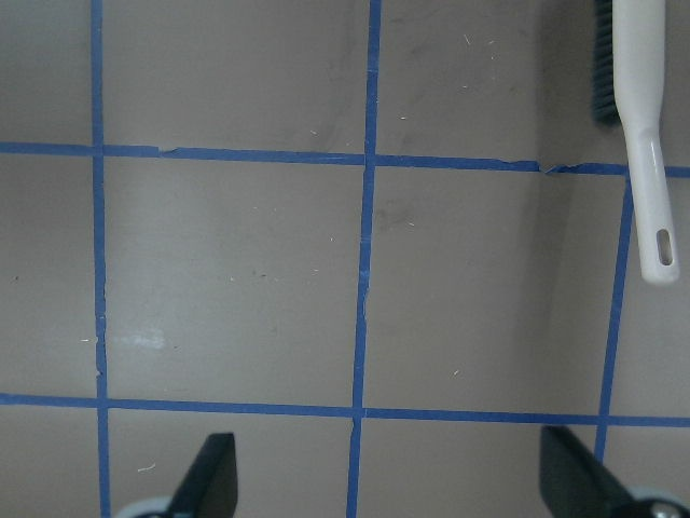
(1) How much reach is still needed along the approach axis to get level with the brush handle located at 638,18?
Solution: Only counting the approach direction, the brush handle located at 638,18 is forward of the fingertip plane by 24.9 centimetres.
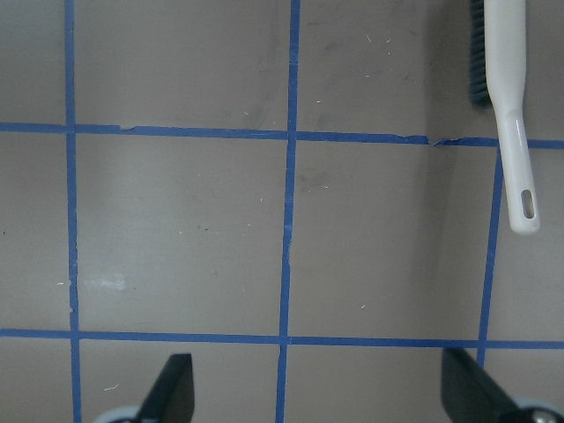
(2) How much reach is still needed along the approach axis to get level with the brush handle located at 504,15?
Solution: Only counting the approach direction, the brush handle located at 504,15 is forward of the fingertip plane by 25.9 centimetres.
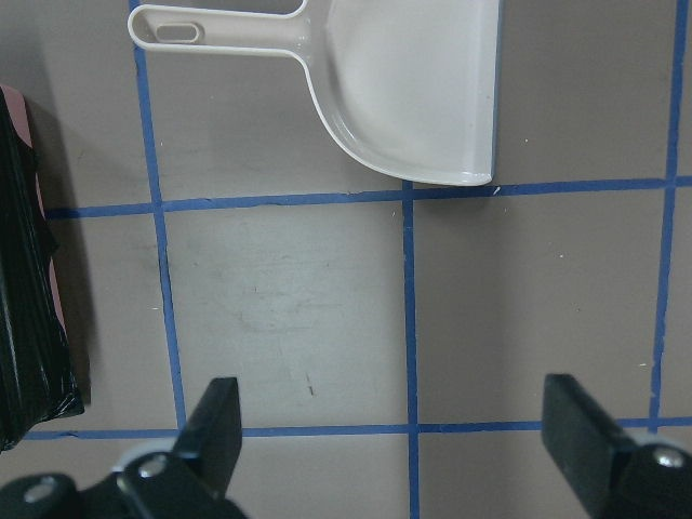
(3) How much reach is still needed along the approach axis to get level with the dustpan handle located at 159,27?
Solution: Only counting the approach direction, the dustpan handle located at 159,27 is forward of the fingertip plane by 24.7 centimetres.
